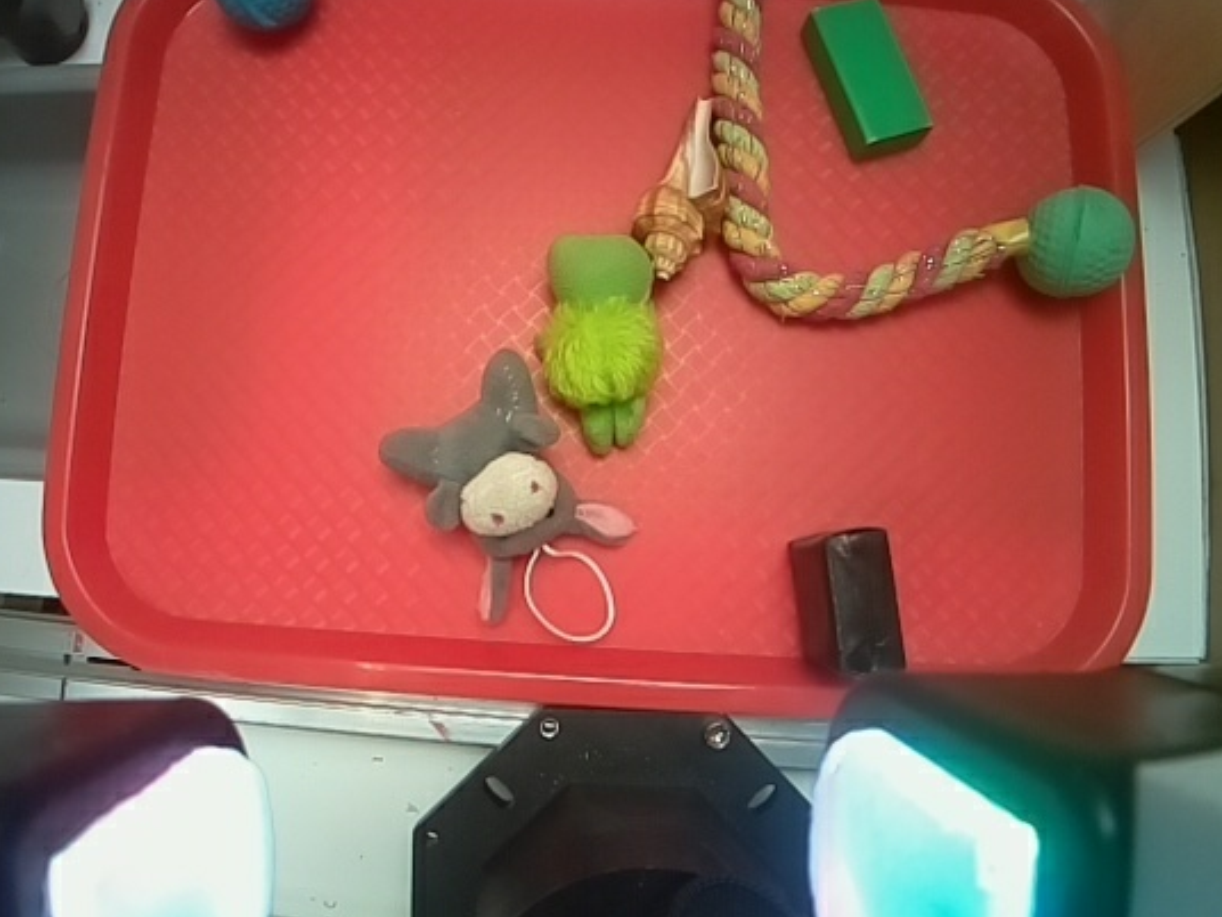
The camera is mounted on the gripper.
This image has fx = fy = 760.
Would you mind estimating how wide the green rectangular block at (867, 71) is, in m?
around 0.036 meters
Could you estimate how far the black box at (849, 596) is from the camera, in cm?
around 23.5 centimeters
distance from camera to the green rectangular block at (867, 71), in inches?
around 11.5 inches
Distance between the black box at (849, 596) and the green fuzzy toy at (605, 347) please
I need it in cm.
around 11.4 centimeters
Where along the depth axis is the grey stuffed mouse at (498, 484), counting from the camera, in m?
around 0.253 meters
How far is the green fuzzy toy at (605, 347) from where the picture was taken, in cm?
around 26.1 centimeters
